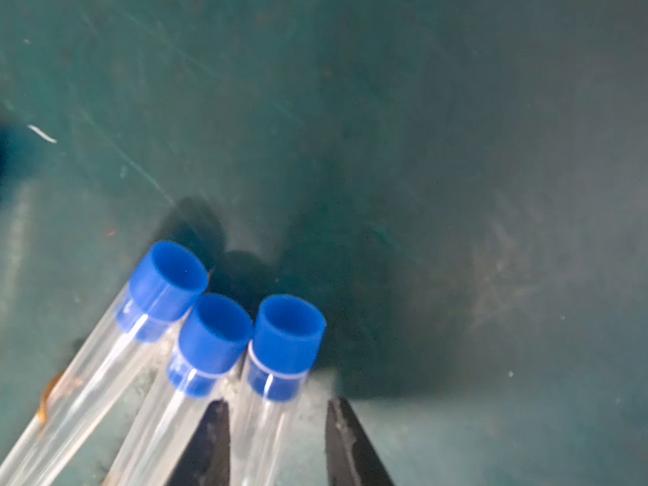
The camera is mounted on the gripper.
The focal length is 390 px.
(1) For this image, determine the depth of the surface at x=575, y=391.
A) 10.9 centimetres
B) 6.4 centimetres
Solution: A
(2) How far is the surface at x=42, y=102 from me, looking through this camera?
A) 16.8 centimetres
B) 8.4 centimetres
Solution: B
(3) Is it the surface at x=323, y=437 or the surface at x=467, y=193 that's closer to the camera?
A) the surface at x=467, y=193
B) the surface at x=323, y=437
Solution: A
